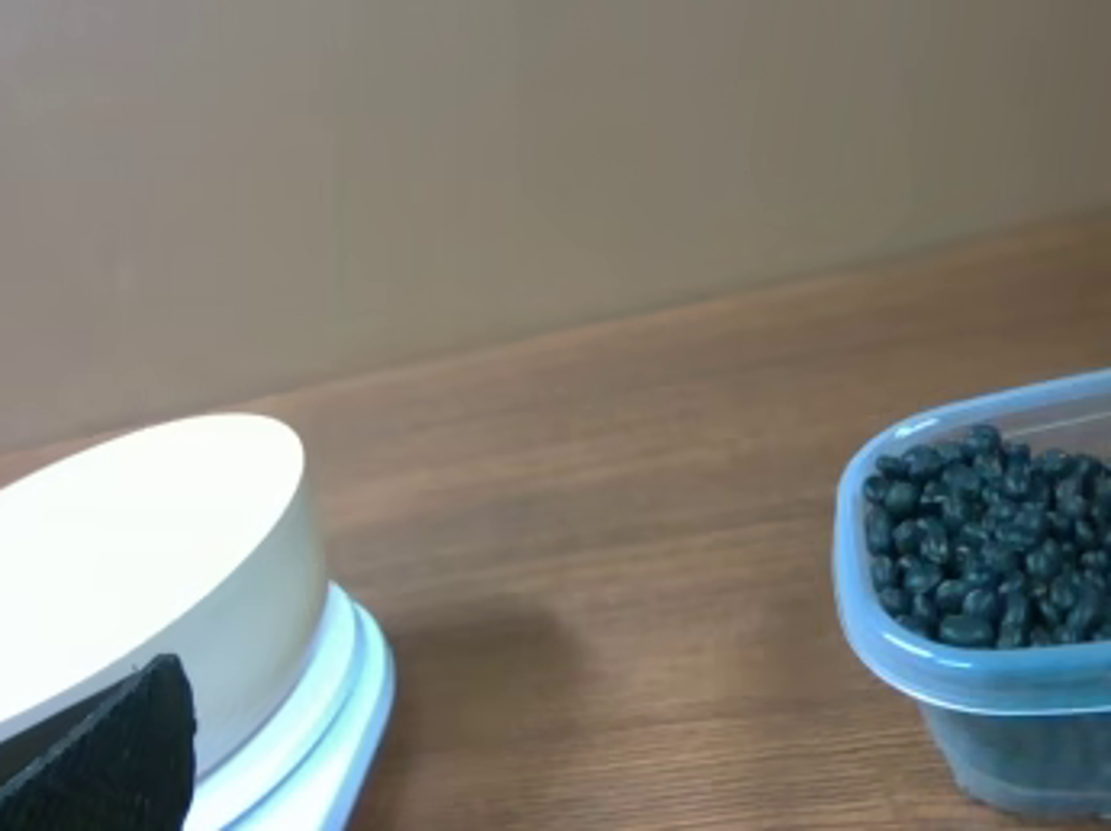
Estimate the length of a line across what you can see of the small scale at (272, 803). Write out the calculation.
True span ≈ 3.9 cm
Edge pixels: (236, 751), (352, 799)
Span in pixels = √((352 − 236)² + (799 − 751)²) = 126 px
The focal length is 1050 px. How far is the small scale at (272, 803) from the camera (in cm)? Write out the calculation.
Distance from the camera = focal length × true span / span in pixels = 1050 × 3.9 / 126 = 32.5 cm
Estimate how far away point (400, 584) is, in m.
0.455
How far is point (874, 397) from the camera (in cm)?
48.9
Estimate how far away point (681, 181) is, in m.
0.612
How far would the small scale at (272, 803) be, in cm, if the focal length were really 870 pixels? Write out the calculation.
Distance from the camera = focal length × true span / span in pixels = 870 × 3.9 / 126 = 26.9 cm
